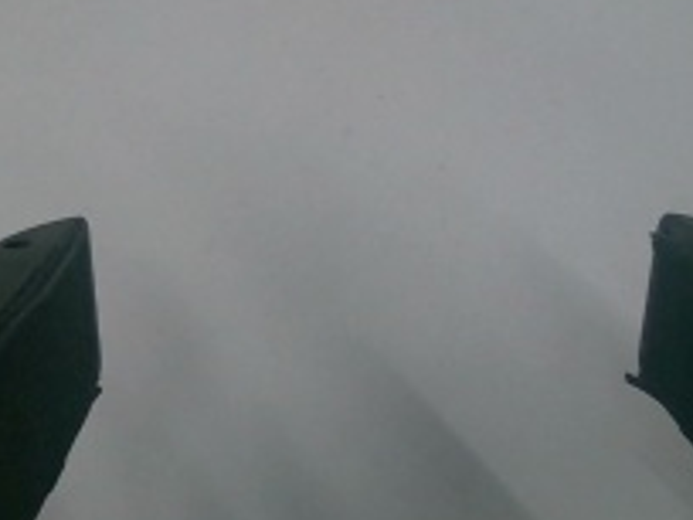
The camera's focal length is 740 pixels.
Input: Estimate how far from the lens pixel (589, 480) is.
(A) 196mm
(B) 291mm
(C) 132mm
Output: C
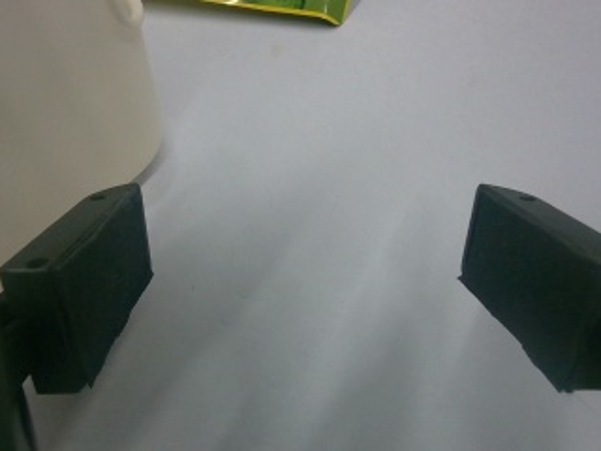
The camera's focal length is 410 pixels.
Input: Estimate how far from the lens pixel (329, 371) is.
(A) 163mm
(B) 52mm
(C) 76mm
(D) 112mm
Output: D
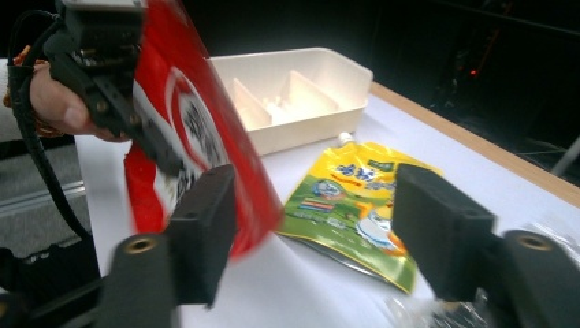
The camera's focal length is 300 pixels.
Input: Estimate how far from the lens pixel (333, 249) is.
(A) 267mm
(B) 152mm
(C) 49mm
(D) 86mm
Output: A
